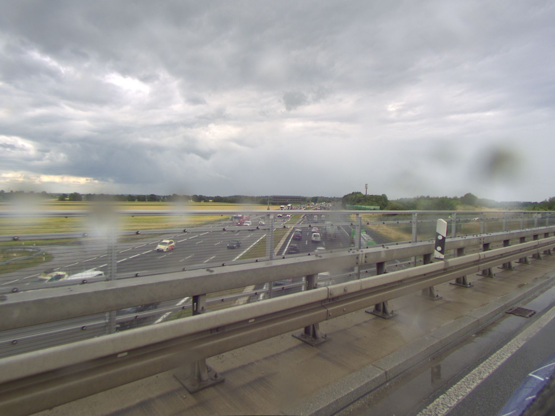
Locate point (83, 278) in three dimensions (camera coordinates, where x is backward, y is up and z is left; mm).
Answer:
(-29609, -5918, 17028)

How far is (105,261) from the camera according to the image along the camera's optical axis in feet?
149

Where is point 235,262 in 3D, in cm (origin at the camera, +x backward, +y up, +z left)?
(-4545, -691, 555)

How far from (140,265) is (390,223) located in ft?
144

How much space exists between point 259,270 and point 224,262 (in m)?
11.6

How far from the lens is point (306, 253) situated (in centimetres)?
5733

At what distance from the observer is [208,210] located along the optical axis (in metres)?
3.82

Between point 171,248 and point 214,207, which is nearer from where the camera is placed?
point 214,207

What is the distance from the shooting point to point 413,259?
7042 mm

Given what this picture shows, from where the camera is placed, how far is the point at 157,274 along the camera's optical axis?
133ft

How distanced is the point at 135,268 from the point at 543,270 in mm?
42782

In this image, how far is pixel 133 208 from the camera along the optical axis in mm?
3368

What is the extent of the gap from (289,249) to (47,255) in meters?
35.6

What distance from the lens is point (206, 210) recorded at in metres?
3.80

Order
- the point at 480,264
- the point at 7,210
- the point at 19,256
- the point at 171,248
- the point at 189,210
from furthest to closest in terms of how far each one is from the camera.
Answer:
the point at 171,248 > the point at 19,256 > the point at 480,264 > the point at 189,210 > the point at 7,210

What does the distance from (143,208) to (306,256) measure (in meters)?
52.8

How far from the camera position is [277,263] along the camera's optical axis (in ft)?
155

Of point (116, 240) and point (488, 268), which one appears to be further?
point (488, 268)

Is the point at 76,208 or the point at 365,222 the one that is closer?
the point at 76,208

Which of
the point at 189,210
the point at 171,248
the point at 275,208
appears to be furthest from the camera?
the point at 171,248

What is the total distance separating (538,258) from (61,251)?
11.1 meters

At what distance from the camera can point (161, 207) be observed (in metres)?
3.46

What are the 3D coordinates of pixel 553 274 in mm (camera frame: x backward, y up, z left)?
(-7504, -1335, -5801)
